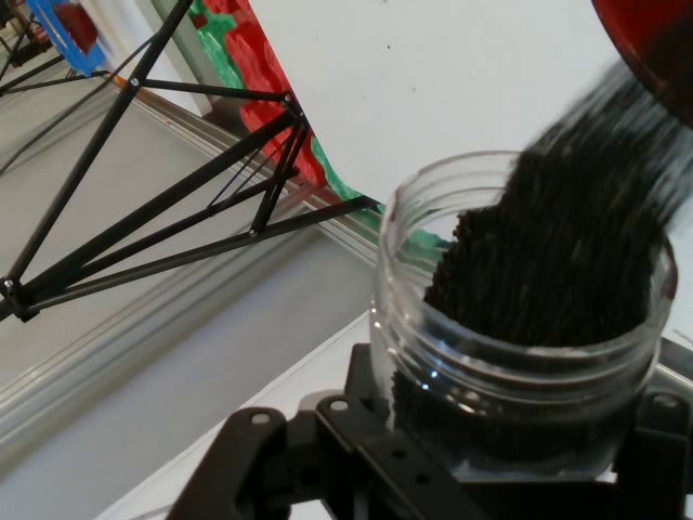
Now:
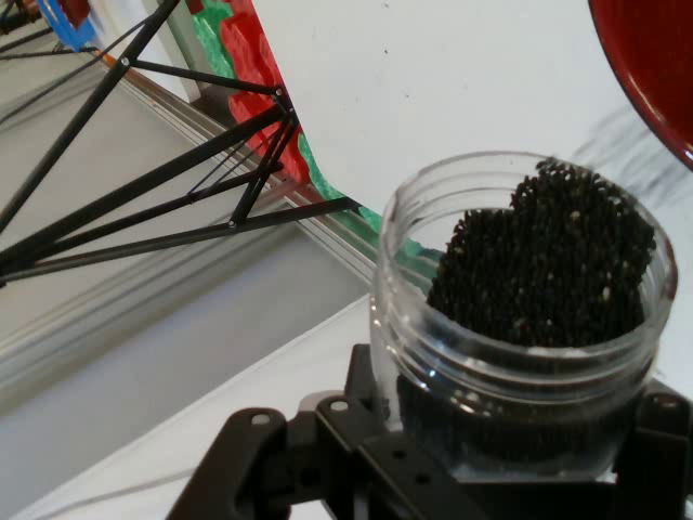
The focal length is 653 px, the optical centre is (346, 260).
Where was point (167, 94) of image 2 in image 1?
[180, 111]
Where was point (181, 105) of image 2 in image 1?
[194, 120]
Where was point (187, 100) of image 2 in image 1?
[200, 114]
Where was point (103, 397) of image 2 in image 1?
[143, 413]
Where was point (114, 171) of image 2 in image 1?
[135, 191]
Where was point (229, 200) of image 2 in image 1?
[248, 209]
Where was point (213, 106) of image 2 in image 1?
[226, 118]
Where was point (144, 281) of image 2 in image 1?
[173, 296]
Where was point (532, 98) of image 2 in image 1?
[538, 80]
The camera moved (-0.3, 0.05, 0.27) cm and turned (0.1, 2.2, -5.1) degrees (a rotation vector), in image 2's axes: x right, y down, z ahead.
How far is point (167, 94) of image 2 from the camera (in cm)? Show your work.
In image 1: (180, 111)
Lens distortion: small
With the camera's turn undone = (180, 111) rotated by (-0.1, -2.2, 5.1) degrees = (167, 95)
Shift in y = 95 - 94 = 1 px, too small to triangulate
Depth by eye ~ 186.1 cm
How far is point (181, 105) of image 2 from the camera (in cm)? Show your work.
In image 1: (194, 120)
Lens distortion: small
With the camera's turn undone = (194, 120) rotated by (-0.1, -2.2, 5.1) degrees = (181, 106)
Shift in y = 106 - 105 = 1 px, too small to triangulate
Depth by eye ~ 172.2 cm
